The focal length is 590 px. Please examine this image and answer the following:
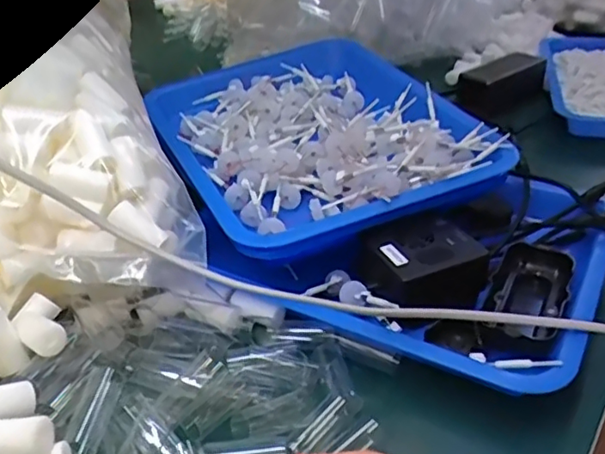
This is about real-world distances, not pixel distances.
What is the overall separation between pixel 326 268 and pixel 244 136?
0.149 m

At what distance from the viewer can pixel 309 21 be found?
822mm

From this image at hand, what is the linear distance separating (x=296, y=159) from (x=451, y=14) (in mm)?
496

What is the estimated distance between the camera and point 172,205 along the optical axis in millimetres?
435

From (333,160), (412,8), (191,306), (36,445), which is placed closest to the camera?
(36,445)

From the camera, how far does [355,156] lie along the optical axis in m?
0.495

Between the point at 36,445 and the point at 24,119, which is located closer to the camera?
the point at 36,445

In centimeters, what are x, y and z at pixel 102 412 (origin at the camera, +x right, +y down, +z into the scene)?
(-12.3, 11.4, 36.3)

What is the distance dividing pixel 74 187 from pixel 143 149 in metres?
0.057

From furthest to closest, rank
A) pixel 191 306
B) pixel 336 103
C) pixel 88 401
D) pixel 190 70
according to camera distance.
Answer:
pixel 190 70 → pixel 336 103 → pixel 191 306 → pixel 88 401

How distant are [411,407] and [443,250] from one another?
4.61 inches

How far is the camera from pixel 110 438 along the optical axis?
35.4 centimetres

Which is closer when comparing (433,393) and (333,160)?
(433,393)

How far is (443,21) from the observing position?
845 mm

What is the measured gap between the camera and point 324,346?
41.1 centimetres

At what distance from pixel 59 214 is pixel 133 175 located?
0.182 feet

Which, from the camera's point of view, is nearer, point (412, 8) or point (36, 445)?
point (36, 445)

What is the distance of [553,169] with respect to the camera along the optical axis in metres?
0.742

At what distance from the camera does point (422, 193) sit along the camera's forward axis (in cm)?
44.1

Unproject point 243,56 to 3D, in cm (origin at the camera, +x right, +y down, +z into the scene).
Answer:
(-8.7, -25.1, 86.7)

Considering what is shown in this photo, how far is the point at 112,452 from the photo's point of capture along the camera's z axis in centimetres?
35.0

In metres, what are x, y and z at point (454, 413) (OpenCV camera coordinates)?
(0.098, 0.120, 0.382)

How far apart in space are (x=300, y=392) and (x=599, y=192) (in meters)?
0.332
